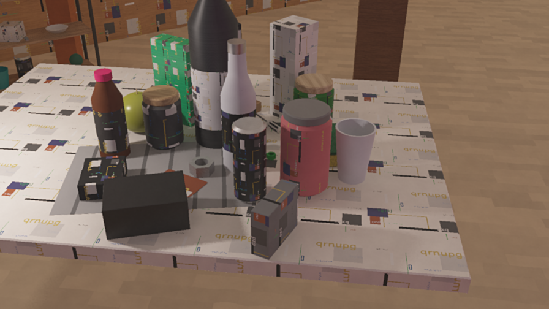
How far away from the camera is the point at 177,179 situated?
2.873 ft

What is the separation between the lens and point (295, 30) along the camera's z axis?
1.06 metres

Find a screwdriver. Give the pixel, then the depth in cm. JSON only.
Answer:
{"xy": [271, 124], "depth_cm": 112.8}

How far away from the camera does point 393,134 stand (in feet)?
3.68

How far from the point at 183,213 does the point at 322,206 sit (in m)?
0.23

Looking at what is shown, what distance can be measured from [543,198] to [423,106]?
136.0cm

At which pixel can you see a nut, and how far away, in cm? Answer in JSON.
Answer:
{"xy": [201, 167], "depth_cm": 97.0}

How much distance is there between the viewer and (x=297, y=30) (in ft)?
3.50

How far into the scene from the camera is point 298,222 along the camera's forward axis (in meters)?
0.87

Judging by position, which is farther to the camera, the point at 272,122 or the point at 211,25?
the point at 272,122

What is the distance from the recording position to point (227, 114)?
941 millimetres

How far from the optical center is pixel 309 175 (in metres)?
0.90

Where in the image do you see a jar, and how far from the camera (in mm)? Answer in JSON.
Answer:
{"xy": [162, 117], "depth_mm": 1020}

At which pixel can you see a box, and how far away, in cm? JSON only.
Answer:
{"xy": [144, 205], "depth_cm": 81.6}

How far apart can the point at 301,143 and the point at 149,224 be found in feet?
0.85

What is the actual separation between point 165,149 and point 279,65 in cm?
28.1

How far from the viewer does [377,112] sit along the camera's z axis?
47.55 inches

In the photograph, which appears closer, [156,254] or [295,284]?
[156,254]

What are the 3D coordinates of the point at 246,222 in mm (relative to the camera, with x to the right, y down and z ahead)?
(-43, 106, 869)

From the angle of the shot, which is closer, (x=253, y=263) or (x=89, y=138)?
(x=253, y=263)

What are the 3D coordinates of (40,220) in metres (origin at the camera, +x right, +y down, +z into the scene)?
(-0.362, 0.102, 0.871)
